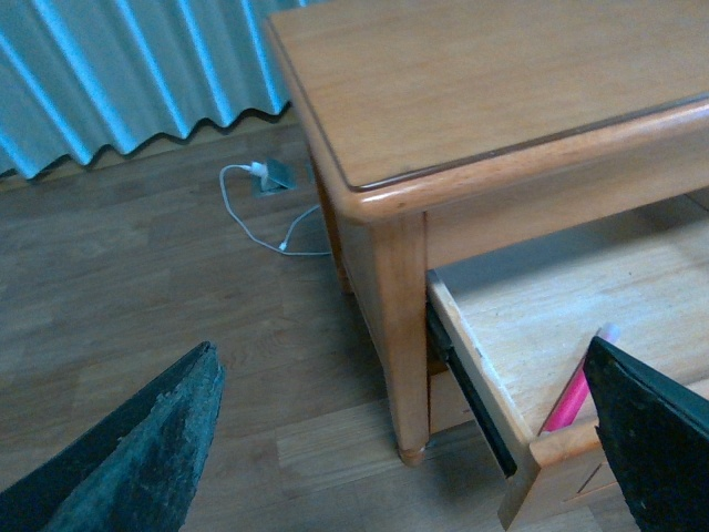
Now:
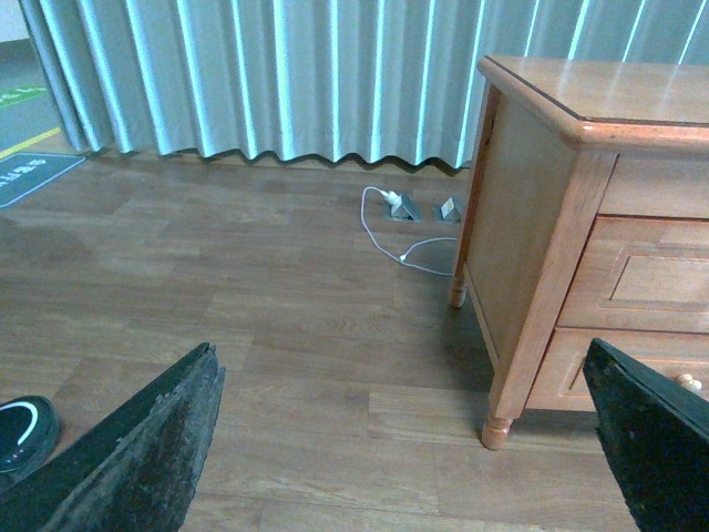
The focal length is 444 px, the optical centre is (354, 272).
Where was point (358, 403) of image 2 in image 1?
[267, 460]
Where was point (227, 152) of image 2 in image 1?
[55, 162]
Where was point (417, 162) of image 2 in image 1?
[276, 110]
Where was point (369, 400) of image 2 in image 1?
[278, 451]
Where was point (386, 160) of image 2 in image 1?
[243, 115]
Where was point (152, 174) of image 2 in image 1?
out of view
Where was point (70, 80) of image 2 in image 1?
out of view
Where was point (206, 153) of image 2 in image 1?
[28, 173]
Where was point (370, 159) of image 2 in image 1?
[223, 121]
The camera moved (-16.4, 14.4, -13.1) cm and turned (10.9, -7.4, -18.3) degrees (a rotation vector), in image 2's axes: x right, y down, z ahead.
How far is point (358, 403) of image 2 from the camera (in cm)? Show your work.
In image 1: (267, 460)
Lens distortion: small
Corrected for the turn = (267, 460) rotated by (-10.9, 7.4, 18.3) degrees = (247, 529)
Disparity in y = 529 - 403 = 126 px
Pixels from centre = 529 - 272 = 257 px
Depth = (focal length · move down - pixels from centre · move ahead) / disparity = (444 · 14.4 - 257 · (-13.1)) / 126 = (6393.6 - (-3366.7)) / 126 = 9760.3 / 126 = 77.5 cm
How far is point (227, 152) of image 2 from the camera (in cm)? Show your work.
In image 1: (55, 162)
Lens distortion: small
Corrected for the turn = (55, 162) rotated by (-10.9, 7.4, 18.3) degrees = (172, 182)
Disparity in x = 172 - 227 = -55 px
Pixels from centre = 172 - 354 = -182 px
Depth = (focal length · move right - pixels from centre · move ahead) / disparity = (444 · (-16.4) - (-182) · (-13.1)) / (-55) = (-7281.6 - 2384.2) / (-55) = -9665.8 / (-55) = 175.7 cm
